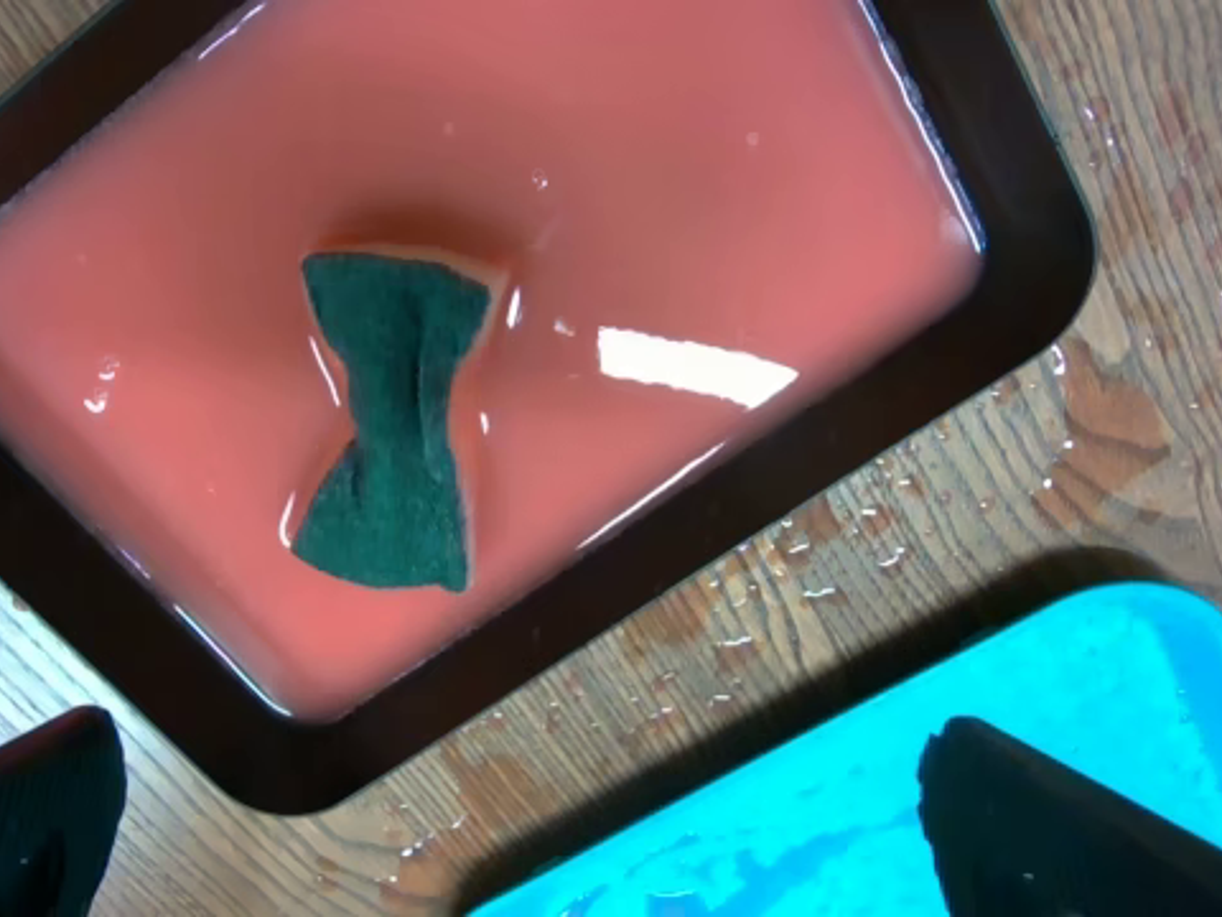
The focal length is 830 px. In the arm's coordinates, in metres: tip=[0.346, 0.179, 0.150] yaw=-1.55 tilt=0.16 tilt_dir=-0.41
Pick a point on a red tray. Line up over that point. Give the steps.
Red tray: at (726, 179)
Going straight down, the gripper lands at: (487, 419)
Error right in the image ≈ 0.063 m
Error up in the image ≈ 0.066 m
Image right, in the arm's axes = (cos(yaw), sin(yaw)) = (cos(-1.55), sin(-1.55)) = (0.021, -1.000)
Image up, in the arm's axes = (-sin(yaw), cos(yaw)) = (1.000, 0.021)
Move = error right × image right + error up × image up = 0.063 × (0.021, -1.000) + 0.066 × (1.000, 0.021) = (0.067, -0.062) m
Target = tip + move = (0.346, 0.179) + (0.067, -0.062) = (0.413, 0.117) m
Length of the move = √(0.067² + (-0.062)²) = 0.091 m
Lined up already (within 0.02 m)? 0.091 ≥ 0.02, so no
